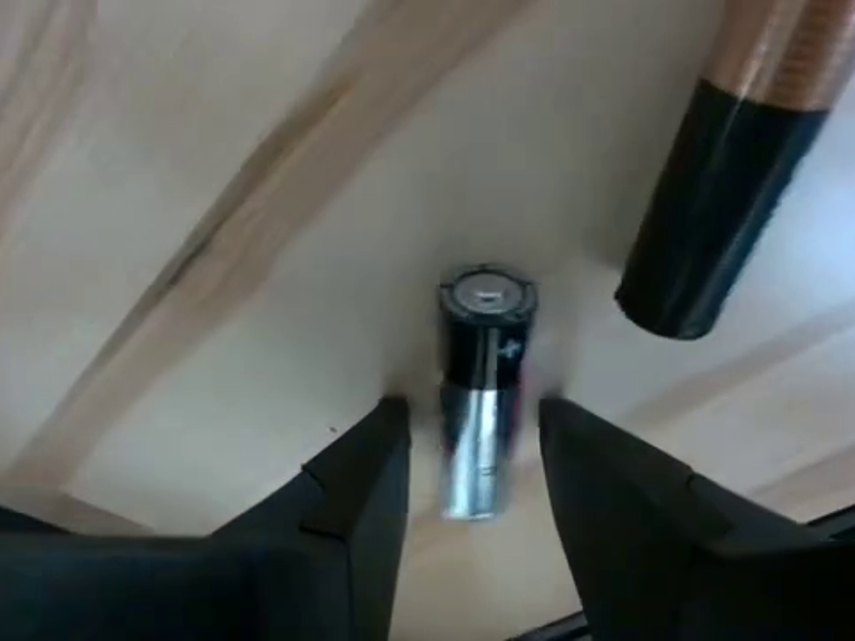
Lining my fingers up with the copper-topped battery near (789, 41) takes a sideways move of three centimetres to the right.
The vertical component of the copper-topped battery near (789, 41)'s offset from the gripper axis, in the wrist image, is six centimetres up.
